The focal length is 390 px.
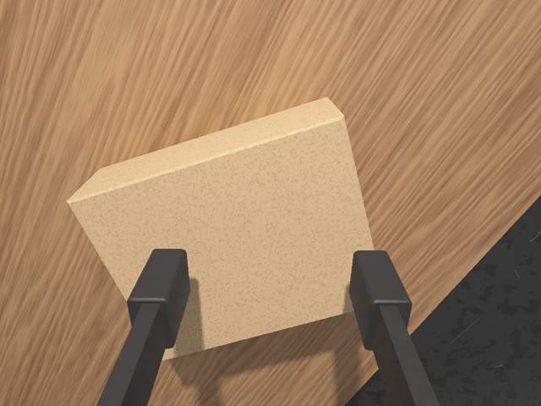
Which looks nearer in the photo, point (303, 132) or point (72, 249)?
point (303, 132)

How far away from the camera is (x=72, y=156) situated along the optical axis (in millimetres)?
155

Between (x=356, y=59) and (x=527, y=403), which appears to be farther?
(x=527, y=403)

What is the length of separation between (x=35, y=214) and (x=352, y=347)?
0.544ft

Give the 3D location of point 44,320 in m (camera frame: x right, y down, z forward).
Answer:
(-0.111, 0.058, 0.191)

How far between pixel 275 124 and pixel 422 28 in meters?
0.064

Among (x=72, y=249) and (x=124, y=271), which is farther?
(x=72, y=249)

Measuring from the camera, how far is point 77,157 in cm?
15.6

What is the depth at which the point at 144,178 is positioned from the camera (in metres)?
0.126

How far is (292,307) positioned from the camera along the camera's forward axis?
0.151m

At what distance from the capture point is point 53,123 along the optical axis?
150mm

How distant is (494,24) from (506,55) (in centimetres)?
1.3

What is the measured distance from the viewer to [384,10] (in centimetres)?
13.7

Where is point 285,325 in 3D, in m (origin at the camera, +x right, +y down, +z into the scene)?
(0.006, 0.049, 0.155)

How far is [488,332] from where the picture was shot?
208 millimetres

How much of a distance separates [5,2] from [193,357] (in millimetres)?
174

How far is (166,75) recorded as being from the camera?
14.3 centimetres
